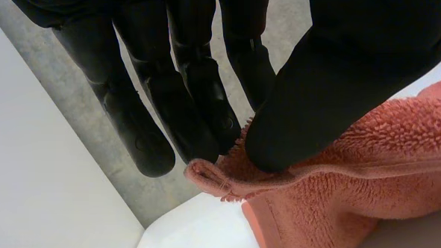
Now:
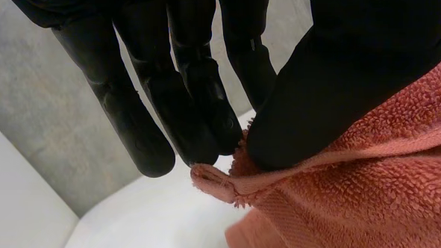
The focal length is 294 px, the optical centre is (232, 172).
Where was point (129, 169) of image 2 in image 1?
[186, 188]
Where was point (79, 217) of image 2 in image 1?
[144, 228]
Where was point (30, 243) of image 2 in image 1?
[112, 244]
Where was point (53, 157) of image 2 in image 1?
[127, 177]
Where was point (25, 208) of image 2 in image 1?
[108, 216]
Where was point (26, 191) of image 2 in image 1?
[108, 203]
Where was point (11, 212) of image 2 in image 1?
[99, 219]
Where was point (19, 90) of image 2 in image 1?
[107, 124]
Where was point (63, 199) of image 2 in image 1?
[132, 212]
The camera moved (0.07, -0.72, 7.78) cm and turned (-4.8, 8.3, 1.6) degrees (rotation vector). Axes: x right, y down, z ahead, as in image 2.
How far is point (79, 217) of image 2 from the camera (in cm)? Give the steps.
In image 1: (144, 228)
Lens distortion: small
Without the rotation = (144, 228) rotated by (4.8, -8.3, -1.6) degrees = (98, 208)
Shift in x = 98 - 79 = 19 px
Pixels from centre = 98 - 232 = -134 px
Depth = (focal length · move right - pixels from centre · move ahead) / shift = (294 · 0.07 - (-134) · 7.78) / 19 = (20.58 - (-1042.52)) / 19 = 1063.1 / 19 = 56.0 cm
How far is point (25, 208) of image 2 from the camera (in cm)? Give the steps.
In image 1: (108, 216)
Lens distortion: small
Without the rotation = (108, 216) rotated by (4.8, -8.3, -1.6) degrees = (57, 198)
Shift in x = 57 - 25 = 32 px
Pixels from centre = 57 - 232 = -175 px
Depth = (focal length · move right - pixels from centre · move ahead) / shift = (294 · 0.07 - (-175) · 7.78) / 32 = (20.58 - (-1361.5)) / 32 = 1382.08 / 32 = 43.2 cm
